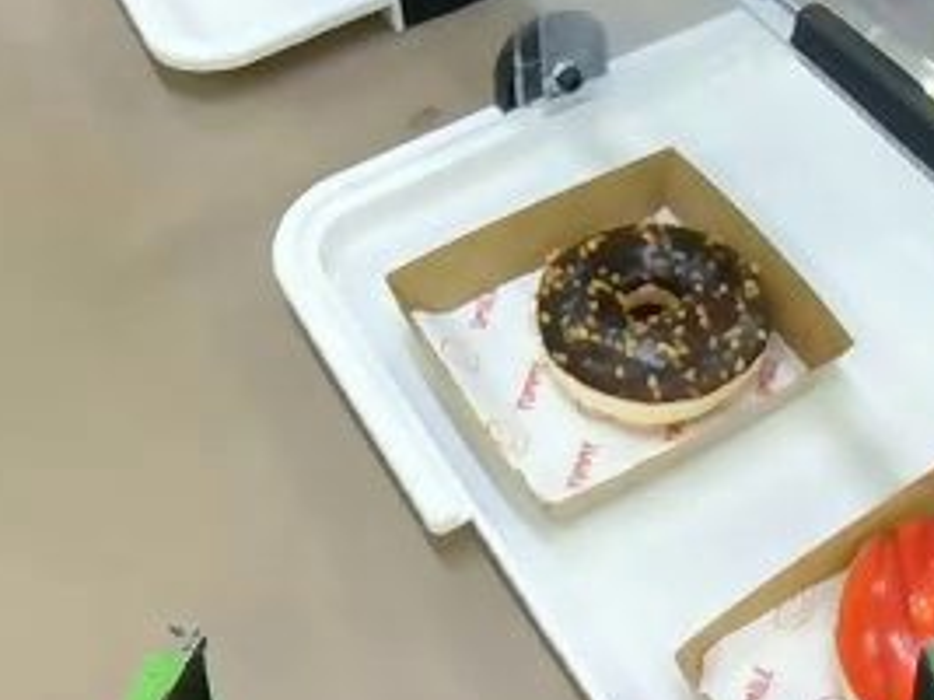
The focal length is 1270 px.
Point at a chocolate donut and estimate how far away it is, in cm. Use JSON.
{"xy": [648, 309], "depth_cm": 49.4}
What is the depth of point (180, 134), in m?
0.614
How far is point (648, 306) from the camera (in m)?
0.494
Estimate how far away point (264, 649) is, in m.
0.449
